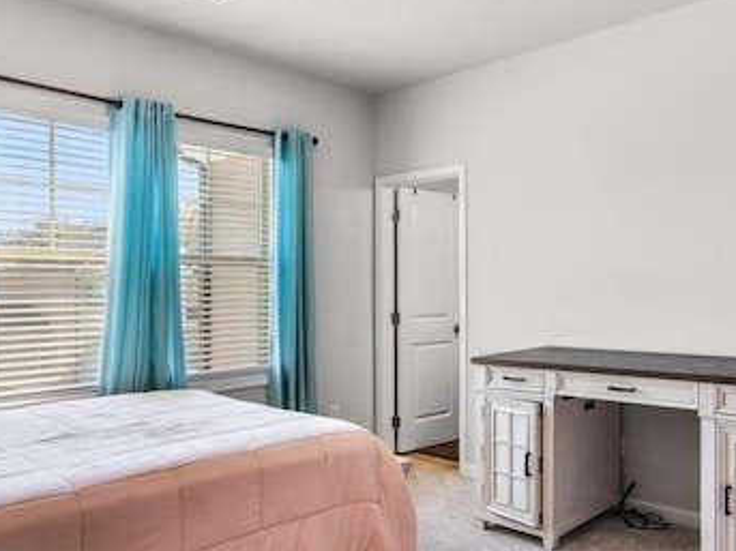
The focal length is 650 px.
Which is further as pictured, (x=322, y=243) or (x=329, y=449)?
(x=322, y=243)

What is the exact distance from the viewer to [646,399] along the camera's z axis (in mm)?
2592

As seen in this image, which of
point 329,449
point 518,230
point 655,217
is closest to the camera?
point 329,449

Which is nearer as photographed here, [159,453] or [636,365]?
[159,453]

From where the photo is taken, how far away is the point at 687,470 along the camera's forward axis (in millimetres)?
3119

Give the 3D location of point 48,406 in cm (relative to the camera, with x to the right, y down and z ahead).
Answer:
(-144, 60, 296)

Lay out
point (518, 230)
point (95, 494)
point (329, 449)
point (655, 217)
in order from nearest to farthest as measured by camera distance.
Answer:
point (95, 494), point (329, 449), point (655, 217), point (518, 230)

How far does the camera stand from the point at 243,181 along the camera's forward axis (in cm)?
403

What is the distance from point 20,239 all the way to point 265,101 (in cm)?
164

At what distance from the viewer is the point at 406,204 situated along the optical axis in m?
4.70

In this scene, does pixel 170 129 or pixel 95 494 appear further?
pixel 170 129

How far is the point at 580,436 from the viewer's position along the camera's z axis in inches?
120

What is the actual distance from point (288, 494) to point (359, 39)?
258 centimetres

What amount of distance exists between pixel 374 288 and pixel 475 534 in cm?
206

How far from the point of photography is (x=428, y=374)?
190 inches

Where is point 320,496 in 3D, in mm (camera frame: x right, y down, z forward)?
(-165, 796, 2275)

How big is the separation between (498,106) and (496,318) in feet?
4.19

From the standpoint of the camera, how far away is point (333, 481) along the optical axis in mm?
2321

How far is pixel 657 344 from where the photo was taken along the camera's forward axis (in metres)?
3.20

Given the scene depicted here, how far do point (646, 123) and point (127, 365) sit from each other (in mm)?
2924

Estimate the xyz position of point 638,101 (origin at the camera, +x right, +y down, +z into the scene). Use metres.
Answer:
(1.40, -0.88, 3.33)

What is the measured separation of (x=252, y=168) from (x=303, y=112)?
0.54 metres

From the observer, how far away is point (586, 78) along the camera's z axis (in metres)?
3.54
